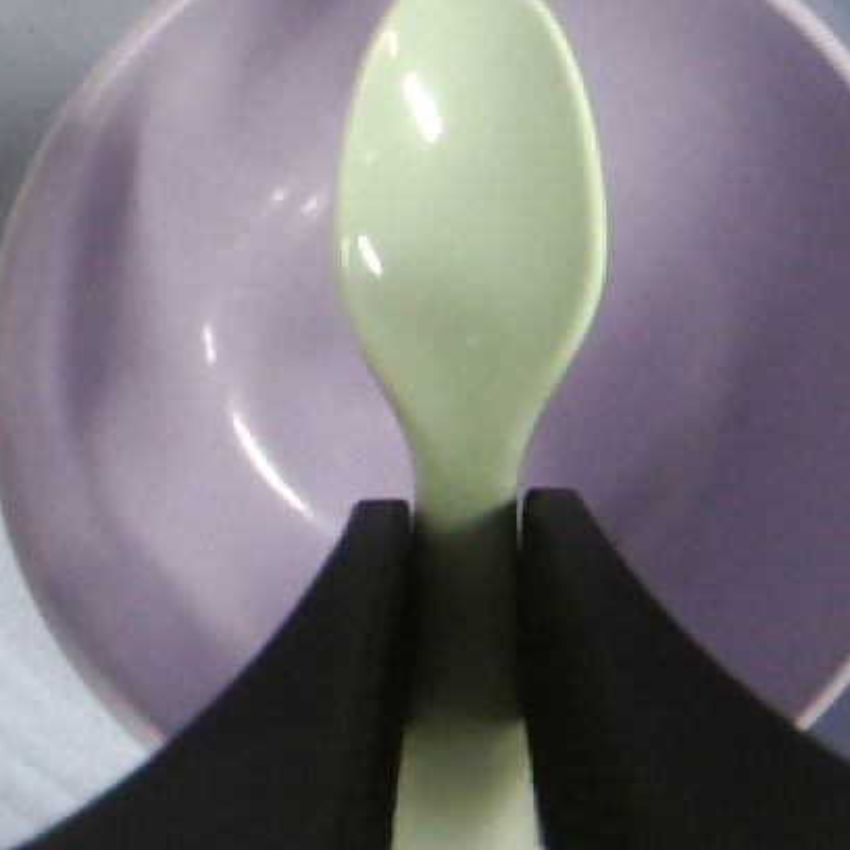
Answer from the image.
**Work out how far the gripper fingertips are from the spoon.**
4.6cm.

